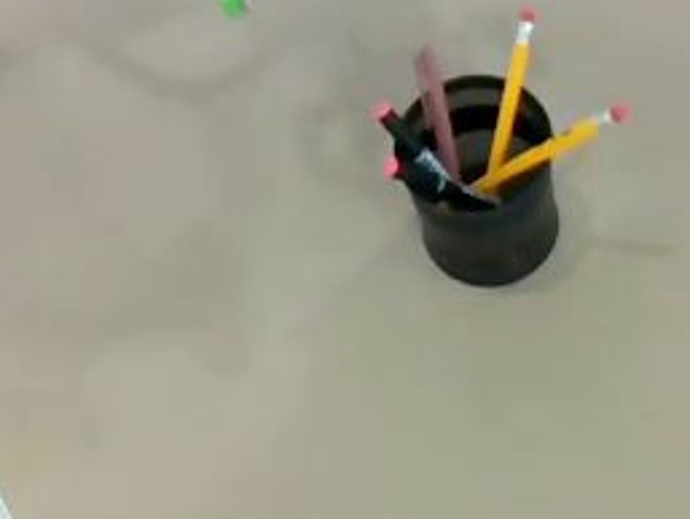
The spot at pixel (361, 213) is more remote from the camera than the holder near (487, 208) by 4.6 inches.
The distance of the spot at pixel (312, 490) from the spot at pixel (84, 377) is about 6.7 inches.
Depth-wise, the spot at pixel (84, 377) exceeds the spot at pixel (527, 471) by 3.5 inches.
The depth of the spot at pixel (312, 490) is 21.3 inches.
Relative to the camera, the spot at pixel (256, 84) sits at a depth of 26.1 inches.
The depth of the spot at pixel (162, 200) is 25.3 inches.
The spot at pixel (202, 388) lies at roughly 23.0 inches from the camera.
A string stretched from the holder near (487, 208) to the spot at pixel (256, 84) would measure 9.4 inches.
